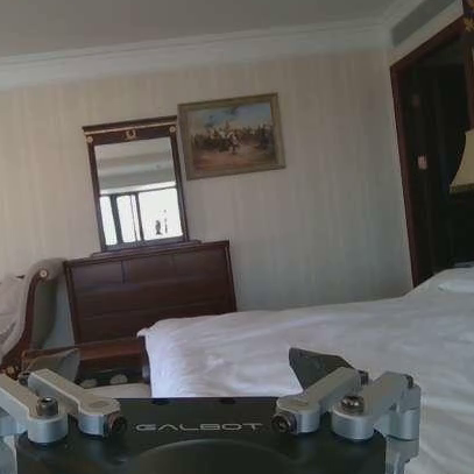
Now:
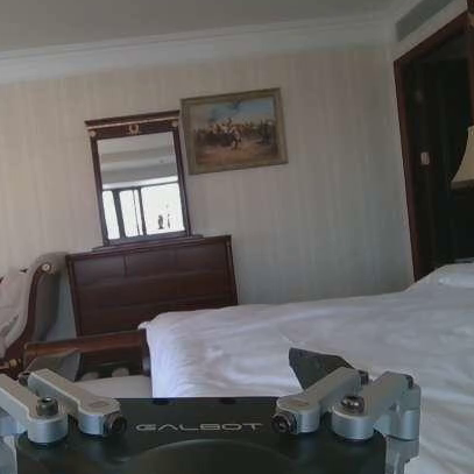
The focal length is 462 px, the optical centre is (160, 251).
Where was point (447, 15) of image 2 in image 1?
[443, 20]
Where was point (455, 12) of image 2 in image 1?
[451, 17]
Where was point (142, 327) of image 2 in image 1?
[141, 335]
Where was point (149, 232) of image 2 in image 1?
[147, 237]
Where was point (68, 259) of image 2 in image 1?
[65, 265]
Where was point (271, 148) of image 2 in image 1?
[269, 153]
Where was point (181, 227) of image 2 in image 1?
[178, 233]
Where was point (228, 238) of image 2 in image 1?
[226, 243]
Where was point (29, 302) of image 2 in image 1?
[27, 309]
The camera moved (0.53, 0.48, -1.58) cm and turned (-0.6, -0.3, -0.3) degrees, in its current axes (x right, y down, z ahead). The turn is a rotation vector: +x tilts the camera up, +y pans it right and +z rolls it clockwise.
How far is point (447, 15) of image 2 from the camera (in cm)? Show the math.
Match in image 1: (443, 20)
Lens distortion: small
Without the rotation = (443, 20) rotated by (0.6, 0.3, 0.3) degrees = (449, 15)
Shift in x = 449 − 447 = 2 px, too small to triangulate
Depth by eye ≈ 303.1 cm
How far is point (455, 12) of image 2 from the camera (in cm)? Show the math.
Match in image 1: (451, 17)
Lens distortion: small
Without the rotation = (451, 17) rotated by (0.6, 0.3, 0.3) degrees = (457, 12)
Shift in x = 457 − 455 = 2 px, too small to triangulate
Depth by eye ≈ 295.9 cm
